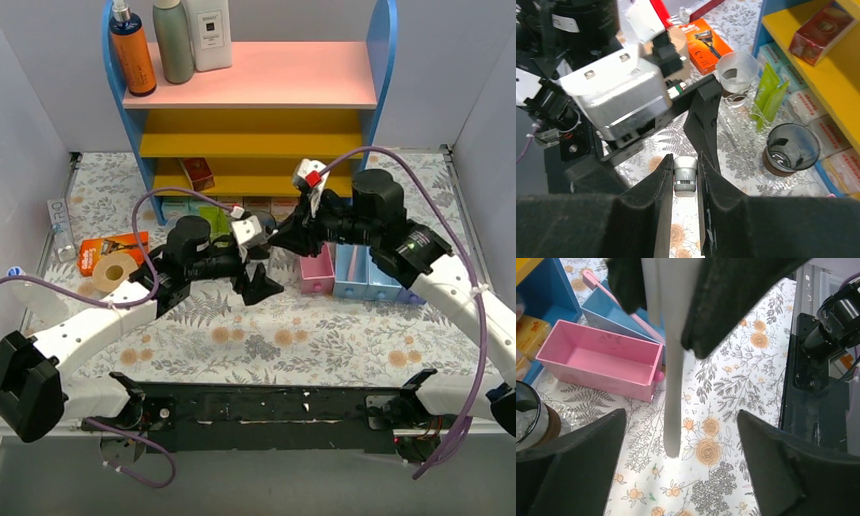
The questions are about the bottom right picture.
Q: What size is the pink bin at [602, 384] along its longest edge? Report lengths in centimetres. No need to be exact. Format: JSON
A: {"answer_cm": 18}
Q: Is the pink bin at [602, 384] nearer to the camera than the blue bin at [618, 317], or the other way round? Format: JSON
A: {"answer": "pink bin"}
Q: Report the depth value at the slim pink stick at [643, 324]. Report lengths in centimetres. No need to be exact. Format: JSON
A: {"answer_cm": 38}
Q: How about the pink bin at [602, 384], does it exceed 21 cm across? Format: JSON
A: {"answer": false}
